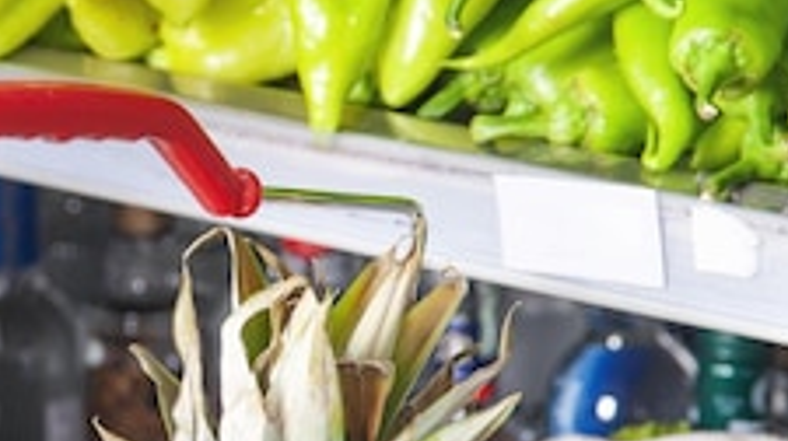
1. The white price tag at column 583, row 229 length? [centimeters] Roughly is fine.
6 cm, roughly.
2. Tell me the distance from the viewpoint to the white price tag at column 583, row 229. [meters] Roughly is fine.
1.76 m from the camera.
